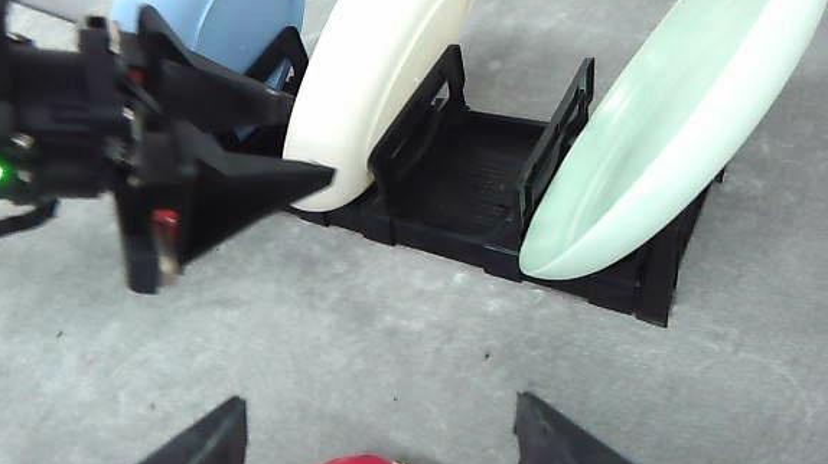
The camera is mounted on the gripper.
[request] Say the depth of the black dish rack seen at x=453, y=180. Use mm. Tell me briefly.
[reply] 433 mm, roughly.
